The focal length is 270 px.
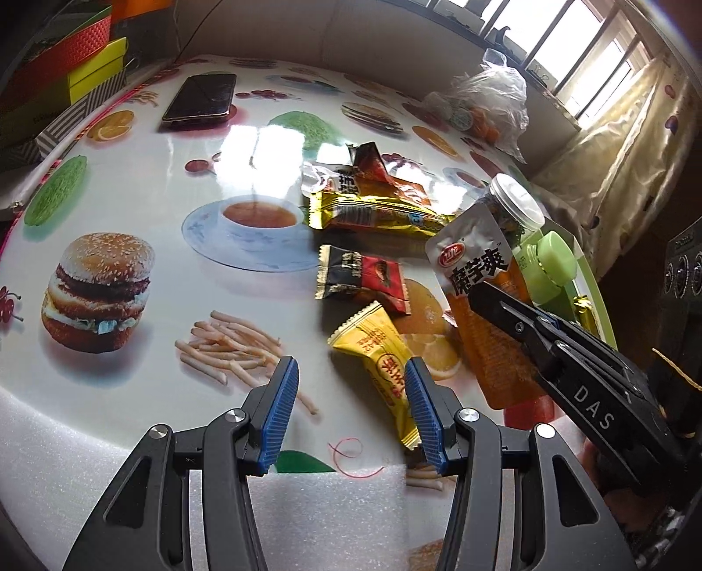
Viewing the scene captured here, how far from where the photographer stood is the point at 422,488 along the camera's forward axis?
0.126 m

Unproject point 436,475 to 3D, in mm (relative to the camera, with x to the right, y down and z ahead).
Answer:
(53, 110, 132)

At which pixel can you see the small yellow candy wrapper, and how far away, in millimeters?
[379,364], 136 millimeters

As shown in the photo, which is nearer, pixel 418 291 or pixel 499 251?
pixel 499 251

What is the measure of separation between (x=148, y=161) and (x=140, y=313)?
147 millimetres

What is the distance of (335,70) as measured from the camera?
0.410m

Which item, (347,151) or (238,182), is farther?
(347,151)

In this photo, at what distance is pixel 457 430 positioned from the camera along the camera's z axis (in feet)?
0.238

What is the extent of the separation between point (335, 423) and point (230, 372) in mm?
61

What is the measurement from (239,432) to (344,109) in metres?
0.382

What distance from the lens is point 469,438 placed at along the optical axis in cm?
6.7

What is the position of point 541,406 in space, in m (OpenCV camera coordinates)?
(0.174, 0.100, 0.183)

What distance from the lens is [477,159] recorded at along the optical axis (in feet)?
1.254

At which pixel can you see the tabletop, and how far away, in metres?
(145,211), 0.146 metres

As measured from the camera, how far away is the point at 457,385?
0.166 meters

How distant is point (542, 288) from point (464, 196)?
5.70 inches

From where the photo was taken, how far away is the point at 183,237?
14.9 centimetres

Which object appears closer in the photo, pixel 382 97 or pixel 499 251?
pixel 499 251

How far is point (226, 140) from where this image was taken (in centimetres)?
20.5
